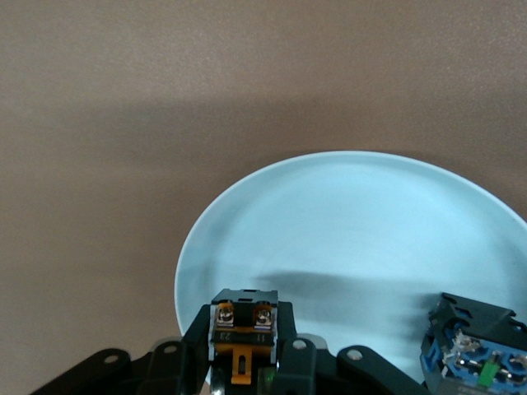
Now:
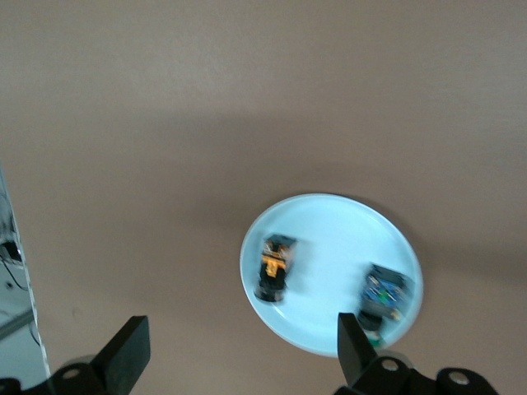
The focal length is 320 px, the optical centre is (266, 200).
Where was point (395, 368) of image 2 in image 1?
on the gripper
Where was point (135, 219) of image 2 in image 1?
out of view
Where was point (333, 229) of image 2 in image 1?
[352, 226]
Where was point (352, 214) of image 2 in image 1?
[393, 189]
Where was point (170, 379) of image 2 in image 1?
out of view
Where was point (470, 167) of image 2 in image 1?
out of view
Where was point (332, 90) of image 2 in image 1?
out of view
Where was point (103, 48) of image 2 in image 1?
out of view
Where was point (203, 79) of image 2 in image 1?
out of view
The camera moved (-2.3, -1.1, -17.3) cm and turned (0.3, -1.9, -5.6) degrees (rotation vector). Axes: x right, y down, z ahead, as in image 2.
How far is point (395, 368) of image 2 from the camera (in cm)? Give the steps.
Match in image 1: it moves with the camera, so can't triangulate
Depth ≈ 10.1 cm
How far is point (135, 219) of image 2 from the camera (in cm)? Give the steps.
Match in image 1: out of view, so can't triangulate
Depth ≈ 40.2 cm
